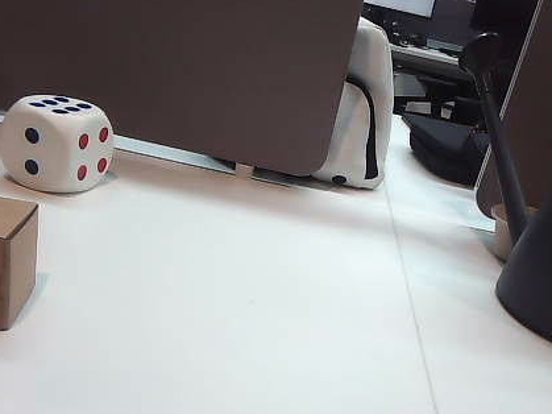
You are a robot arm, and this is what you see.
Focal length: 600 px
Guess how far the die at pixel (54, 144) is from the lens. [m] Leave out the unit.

0.603

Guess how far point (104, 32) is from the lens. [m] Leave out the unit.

0.731

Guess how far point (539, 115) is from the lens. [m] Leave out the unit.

0.713

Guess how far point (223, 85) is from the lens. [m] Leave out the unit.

0.740

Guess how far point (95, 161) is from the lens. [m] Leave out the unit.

0.647

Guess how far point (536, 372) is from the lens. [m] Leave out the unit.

0.478

